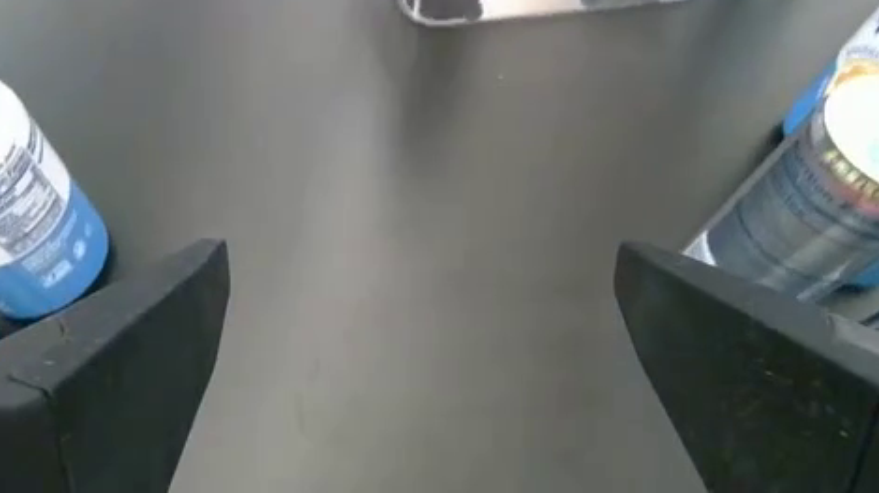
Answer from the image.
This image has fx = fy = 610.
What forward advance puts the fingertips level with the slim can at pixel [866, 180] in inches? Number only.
3

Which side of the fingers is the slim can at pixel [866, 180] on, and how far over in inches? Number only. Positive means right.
6

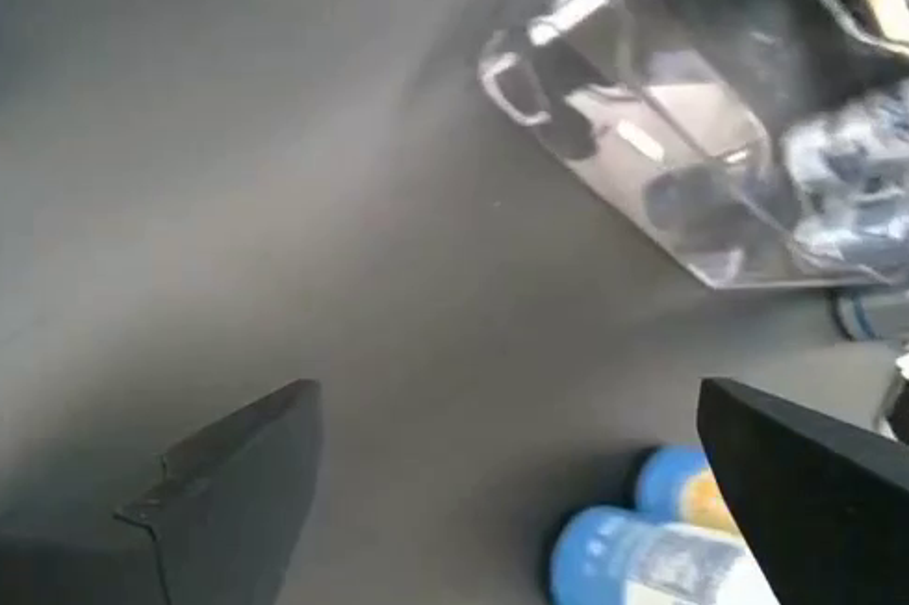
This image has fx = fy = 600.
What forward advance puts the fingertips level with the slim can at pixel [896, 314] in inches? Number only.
12

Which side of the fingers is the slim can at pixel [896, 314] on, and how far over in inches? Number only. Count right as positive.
12

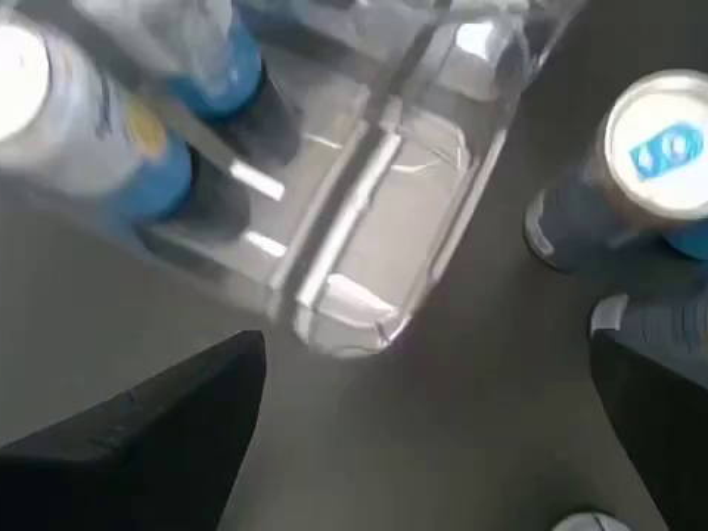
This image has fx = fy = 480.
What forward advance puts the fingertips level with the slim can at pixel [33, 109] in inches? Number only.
4

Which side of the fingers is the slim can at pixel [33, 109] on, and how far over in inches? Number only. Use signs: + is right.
-6

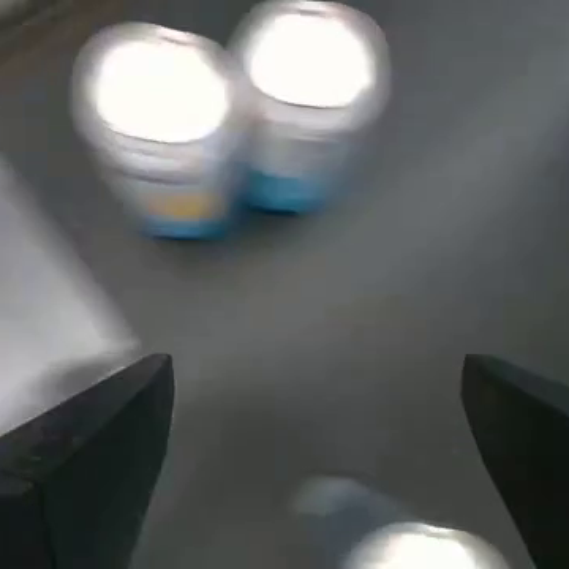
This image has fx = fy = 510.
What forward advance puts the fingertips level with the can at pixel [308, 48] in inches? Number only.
6

